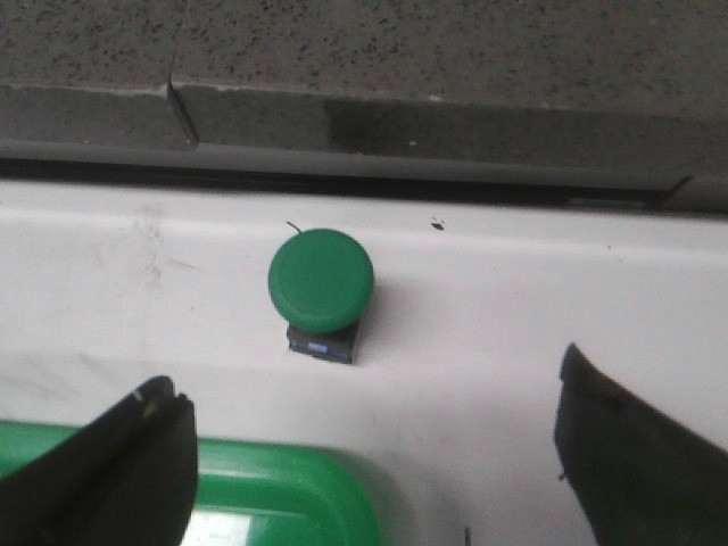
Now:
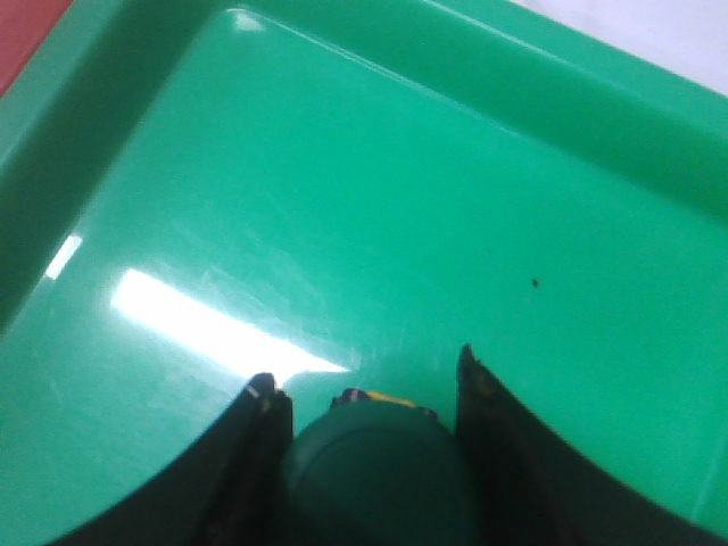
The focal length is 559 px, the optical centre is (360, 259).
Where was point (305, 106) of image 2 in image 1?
out of view
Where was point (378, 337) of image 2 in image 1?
out of view
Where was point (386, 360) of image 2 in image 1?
out of view
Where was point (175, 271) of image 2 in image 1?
out of view
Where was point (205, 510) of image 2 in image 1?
on the gripper
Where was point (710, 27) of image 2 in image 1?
[245, 318]
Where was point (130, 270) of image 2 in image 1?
out of view
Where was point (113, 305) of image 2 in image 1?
out of view
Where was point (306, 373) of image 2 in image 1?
out of view
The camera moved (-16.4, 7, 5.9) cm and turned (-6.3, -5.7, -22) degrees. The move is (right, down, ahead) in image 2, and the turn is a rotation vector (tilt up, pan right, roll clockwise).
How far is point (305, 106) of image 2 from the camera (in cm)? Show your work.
Match in image 1: out of view, so can't triangulate
Depth by eye: about 20.1 cm
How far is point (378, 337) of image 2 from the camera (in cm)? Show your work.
Match in image 1: out of view, so can't triangulate
Depth by eye: about 18.2 cm
